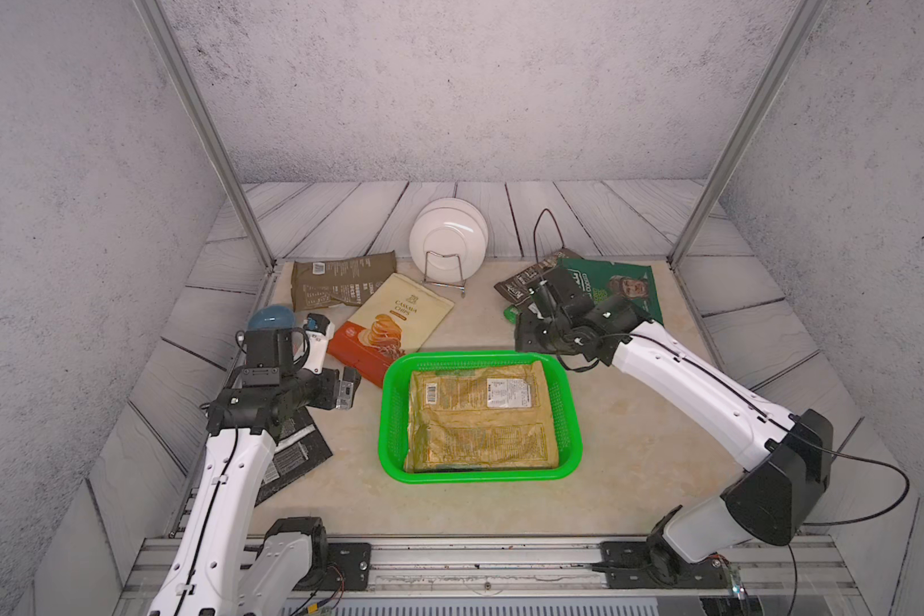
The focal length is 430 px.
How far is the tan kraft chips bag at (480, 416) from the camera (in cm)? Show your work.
Edge pixels: (407, 418), (553, 414)
Actual size ≈ 29.8 cm
Size in the image = √((553 - 407)² + (418 - 414)²) = 146 px
Distance = focal length × actual size / size in the image = 430 × 29.8 / 146 = 87.8 cm
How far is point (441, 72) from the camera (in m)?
0.89
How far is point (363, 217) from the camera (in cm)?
116.1
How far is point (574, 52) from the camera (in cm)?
85.5
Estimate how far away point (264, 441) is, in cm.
49.5
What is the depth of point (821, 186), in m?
0.78
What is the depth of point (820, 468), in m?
0.44
